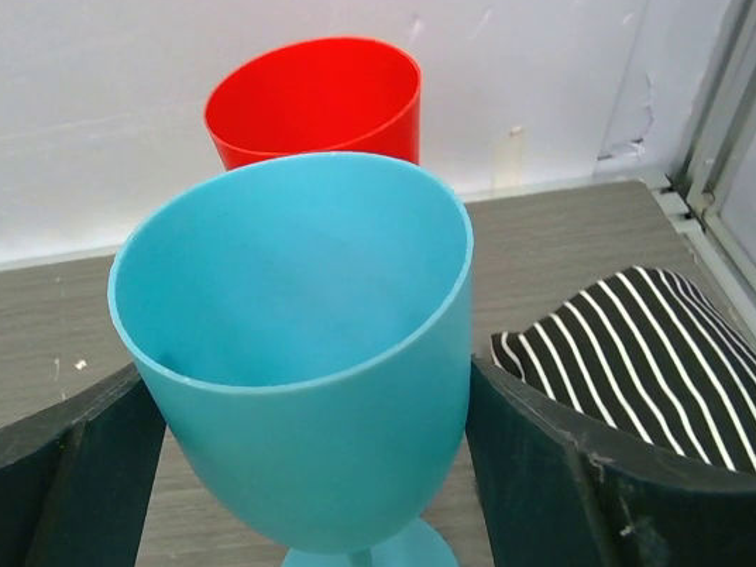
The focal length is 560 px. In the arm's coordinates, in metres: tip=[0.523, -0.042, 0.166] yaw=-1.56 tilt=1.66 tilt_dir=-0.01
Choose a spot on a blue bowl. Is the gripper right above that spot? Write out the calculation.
Blue bowl: at (291, 299)
Spot straight below the gripper: (367, 565)
Gap right in the picture ≈ -0.004 m
Gap up in the picture ≈ 0.015 m
Picture right, in the arm's axes = (cos(yaw), sin(yaw)) = (cos(-1.56), sin(-1.56)) = (0.011, -1.000)
Picture up, in the arm's axes = (-sin(yaw), cos(yaw)) = (1.000, 0.011)
Move = gap right × picture right + gap up × picture up = -0.004 × (0.011, -1.000) + 0.015 × (1.000, 0.011) = (0.015, 0.004) m
Target = tip + move = (0.523, -0.042) + (0.015, 0.004) = (0.538, -0.038) m
Length of the move = √(0.015² + 0.004²) = 0.016 m
Lined up (within 0.02 m)? 0.016 < 0.02, so yes
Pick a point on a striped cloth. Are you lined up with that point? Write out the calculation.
Striped cloth: at (638, 353)
Spot straight below the gripper: (367, 565)
Gap right in the picture ≈ 0.135 m
Gap up in the picture ≈ 0.070 m
Picture right, in the arm's axes = (cos(yaw), sin(yaw)) = (cos(-1.56), sin(-1.56)) = (0.011, -1.000)
Picture up, in the arm's axes = (-sin(yaw), cos(yaw)) = (1.000, 0.011)
Move = gap right × picture right + gap up × picture up = 0.135 × (0.011, -1.000) + 0.070 × (1.000, 0.011) = (0.071, -0.134) m
Target = tip + move = (0.523, -0.042) + (0.071, -0.134) = (0.594, -0.176) m
Length of the move = √(0.071² + (-0.134)²) = 0.152 m
Lined up (within 0.02 m)? 0.152 ≥ 0.02, so no
